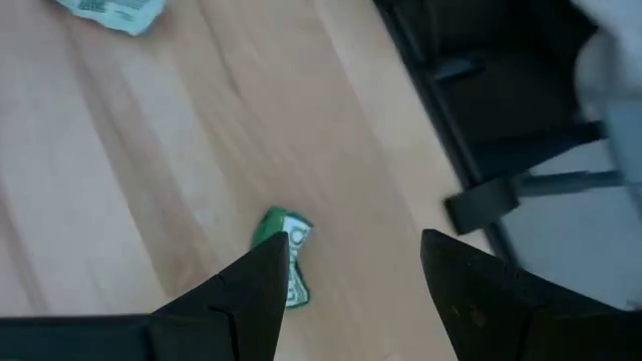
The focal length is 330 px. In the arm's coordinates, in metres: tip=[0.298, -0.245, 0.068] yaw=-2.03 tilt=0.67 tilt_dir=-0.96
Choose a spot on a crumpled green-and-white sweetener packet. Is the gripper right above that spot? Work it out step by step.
Crumpled green-and-white sweetener packet: at (296, 234)
Spot straight below the gripper: (300, 247)
Gap right in the image ~ -0.004 m
Gap up in the image ~ 0.007 m
Image right, in the arm's axes = (cos(yaw), sin(yaw)) = (cos(-2.03), sin(-2.03)) = (-0.443, -0.896)
Image up, in the arm's axes = (-sin(yaw), cos(yaw)) = (0.896, -0.443)
Move = gap right * image right + gap up * image up = -0.004 * (-0.443, -0.896) + 0.007 * (0.896, -0.443) = (0.008, 0.000) m
Target = tip + move = (0.298, -0.245) + (0.008, 0.000) = (0.306, -0.245) m
Length of the move = sqrt(0.008**2 + 0.000**2) = 0.008 m
Lined up (within 0.02 m)? 0.008 < 0.02, so yes
